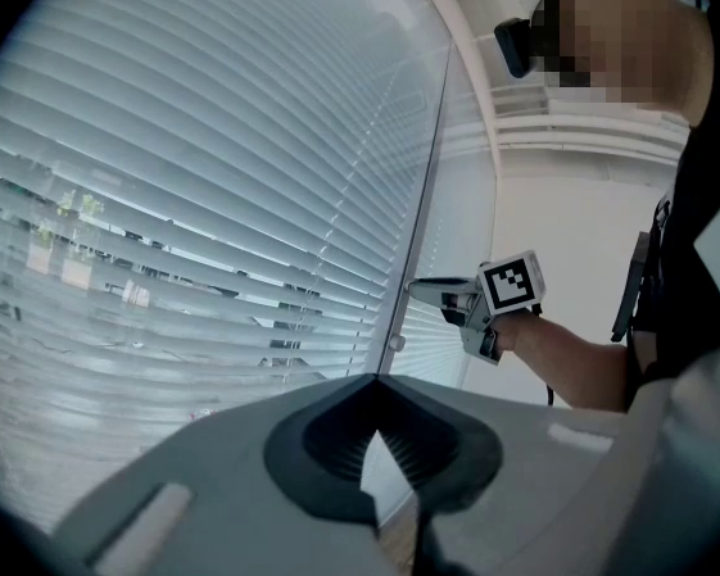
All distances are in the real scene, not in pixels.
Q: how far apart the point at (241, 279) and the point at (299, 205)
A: 10.7 centimeters
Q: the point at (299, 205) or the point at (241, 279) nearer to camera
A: the point at (241, 279)
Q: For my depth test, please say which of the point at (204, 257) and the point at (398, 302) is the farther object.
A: the point at (398, 302)
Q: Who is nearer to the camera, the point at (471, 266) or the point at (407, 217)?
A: the point at (407, 217)
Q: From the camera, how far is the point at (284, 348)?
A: 23.6 centimeters
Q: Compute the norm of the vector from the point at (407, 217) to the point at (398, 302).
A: 17.4 centimeters
